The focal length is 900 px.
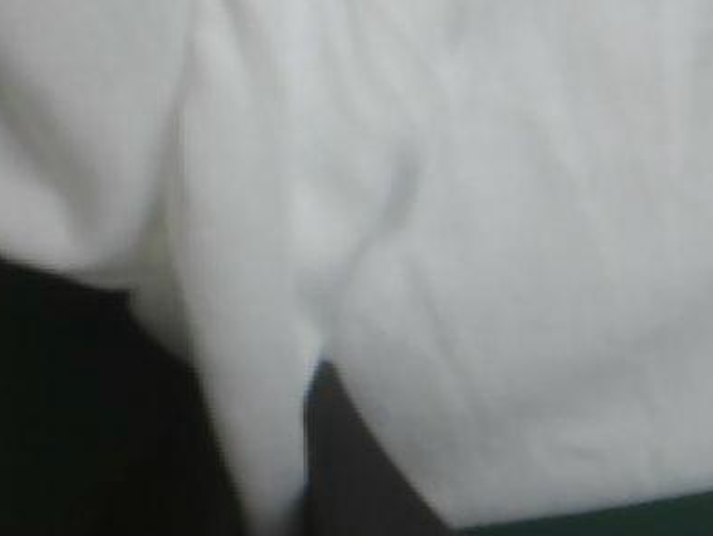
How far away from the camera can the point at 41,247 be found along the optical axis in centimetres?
9.3

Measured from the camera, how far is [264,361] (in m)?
0.098

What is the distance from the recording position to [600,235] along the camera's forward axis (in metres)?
0.109

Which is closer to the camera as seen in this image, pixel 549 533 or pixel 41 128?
pixel 41 128

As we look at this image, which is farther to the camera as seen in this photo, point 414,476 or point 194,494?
point 414,476

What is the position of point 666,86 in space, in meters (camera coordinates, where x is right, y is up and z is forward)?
(0.035, 0.021, 0.106)

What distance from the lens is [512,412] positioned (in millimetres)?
116

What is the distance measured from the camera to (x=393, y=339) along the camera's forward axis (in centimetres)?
10.8

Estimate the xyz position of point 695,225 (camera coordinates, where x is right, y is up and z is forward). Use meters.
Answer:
(0.040, 0.005, 0.112)

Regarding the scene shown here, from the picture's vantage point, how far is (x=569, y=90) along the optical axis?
0.104 m

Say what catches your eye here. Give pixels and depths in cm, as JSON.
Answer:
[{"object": "T-shirt", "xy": [510, 160], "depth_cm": 10.4}]

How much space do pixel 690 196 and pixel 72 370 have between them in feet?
0.247

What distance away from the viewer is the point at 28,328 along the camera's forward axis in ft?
0.335

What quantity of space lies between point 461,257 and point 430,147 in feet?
0.045

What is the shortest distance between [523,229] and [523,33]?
0.022 m

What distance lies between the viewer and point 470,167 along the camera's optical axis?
104 mm

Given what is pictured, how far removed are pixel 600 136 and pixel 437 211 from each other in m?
0.020
